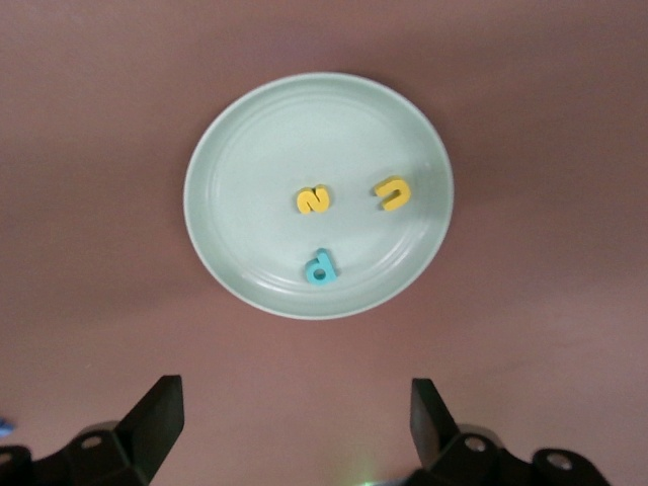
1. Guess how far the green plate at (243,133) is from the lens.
It's 10.9 inches away.
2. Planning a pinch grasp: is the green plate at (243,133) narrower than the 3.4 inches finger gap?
nope
